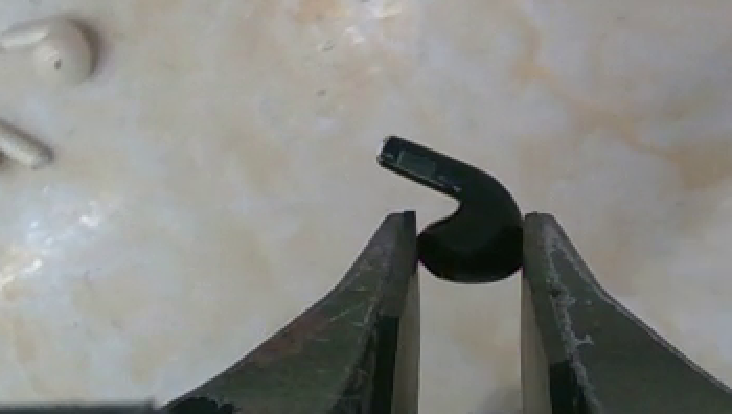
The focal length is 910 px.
- the surface at (277, 51) range from camera (cm): 25.8
- depth of the surface at (398, 346) (cm): 9.8
- distant one of the surface at (477, 254), the surface at (427, 130): surface at (427, 130)
- the surface at (565, 166) depth from viewpoint (cm): 23.9
- the surface at (477, 254) to the surface at (574, 191) dist (cm): 10.7
- the surface at (371, 149) depth (from camera) (cm): 25.7
- the surface at (574, 191) distance to camera (cm): 24.1
